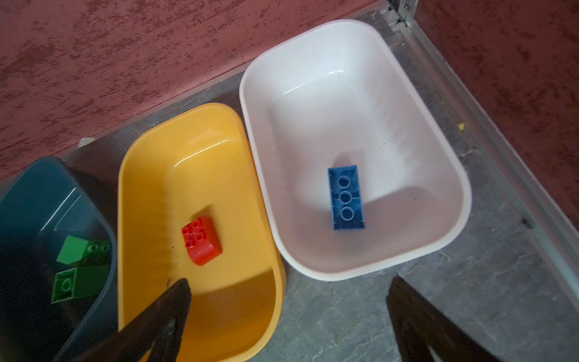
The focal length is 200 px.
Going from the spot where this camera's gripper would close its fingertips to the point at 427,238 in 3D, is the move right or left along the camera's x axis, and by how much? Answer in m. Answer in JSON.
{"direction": "right", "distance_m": 0.114}

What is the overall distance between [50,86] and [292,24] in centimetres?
37.8

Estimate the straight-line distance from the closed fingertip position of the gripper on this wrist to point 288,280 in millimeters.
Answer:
147

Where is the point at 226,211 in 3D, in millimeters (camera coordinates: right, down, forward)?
(-78, 44, 267)

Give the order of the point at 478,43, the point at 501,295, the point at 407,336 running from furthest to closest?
the point at 478,43, the point at 501,295, the point at 407,336

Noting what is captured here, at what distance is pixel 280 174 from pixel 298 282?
118 mm

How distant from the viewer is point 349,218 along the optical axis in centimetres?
21.0

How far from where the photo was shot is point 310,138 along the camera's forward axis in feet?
0.880

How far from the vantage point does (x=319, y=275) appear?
0.533 ft

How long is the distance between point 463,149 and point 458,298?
0.468ft

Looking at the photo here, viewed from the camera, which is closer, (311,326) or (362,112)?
(311,326)

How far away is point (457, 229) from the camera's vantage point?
151 mm

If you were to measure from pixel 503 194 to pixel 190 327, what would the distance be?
1.178ft

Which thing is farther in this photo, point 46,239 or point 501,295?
point 46,239

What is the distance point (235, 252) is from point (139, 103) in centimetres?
32.3

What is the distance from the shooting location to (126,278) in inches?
8.15

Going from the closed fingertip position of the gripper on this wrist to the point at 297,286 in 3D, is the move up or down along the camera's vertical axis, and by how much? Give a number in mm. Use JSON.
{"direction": "down", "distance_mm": 64}

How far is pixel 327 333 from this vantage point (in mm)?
207

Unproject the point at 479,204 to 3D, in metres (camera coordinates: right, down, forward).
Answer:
(0.197, 0.028, 0.207)

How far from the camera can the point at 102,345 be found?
62 mm

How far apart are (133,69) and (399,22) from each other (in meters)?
0.424

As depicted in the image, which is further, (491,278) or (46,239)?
(46,239)

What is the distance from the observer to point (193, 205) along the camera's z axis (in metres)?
0.281

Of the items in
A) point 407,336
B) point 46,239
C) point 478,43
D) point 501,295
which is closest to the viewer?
point 407,336

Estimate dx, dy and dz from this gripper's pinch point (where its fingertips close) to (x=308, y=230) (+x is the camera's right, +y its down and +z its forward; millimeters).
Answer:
(27, 9, 141)

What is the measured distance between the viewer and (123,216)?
0.745ft

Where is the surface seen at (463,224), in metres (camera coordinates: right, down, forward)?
(0.132, 0.034, 0.151)
